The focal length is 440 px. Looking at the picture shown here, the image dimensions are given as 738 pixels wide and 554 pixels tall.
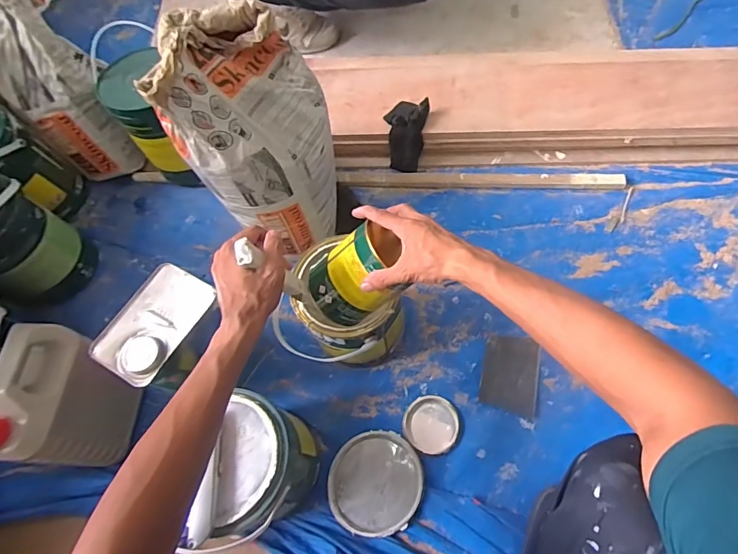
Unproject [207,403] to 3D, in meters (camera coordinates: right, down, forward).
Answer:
(-0.155, 0.124, 0.446)

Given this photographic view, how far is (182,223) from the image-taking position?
95.9cm

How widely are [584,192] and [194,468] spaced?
0.837 metres

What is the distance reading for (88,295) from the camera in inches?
36.09

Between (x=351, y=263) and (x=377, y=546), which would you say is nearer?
(x=351, y=263)

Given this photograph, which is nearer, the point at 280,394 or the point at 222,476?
the point at 222,476

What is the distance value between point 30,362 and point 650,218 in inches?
42.09

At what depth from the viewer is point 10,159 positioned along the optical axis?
83.7cm

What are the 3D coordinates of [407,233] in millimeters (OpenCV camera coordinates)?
(48, -52, 523)

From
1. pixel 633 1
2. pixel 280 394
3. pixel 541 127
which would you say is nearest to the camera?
pixel 280 394

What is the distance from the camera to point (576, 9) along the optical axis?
1107 mm

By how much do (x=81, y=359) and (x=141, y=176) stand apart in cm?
50.0

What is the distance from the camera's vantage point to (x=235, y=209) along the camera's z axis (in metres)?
0.763

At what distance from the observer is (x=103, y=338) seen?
614 millimetres

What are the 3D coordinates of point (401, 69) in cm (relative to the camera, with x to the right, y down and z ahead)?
(7.6, -46.6, 98.4)

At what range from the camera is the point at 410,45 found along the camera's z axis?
1.076 m

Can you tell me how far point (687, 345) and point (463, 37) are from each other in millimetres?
872

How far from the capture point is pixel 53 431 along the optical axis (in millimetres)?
625

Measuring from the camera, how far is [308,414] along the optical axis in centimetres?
76.5

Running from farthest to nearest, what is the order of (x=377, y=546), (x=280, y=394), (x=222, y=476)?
(x=280, y=394)
(x=377, y=546)
(x=222, y=476)

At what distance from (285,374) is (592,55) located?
0.944 m

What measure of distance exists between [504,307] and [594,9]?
1092 mm

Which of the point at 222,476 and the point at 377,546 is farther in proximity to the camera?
the point at 377,546
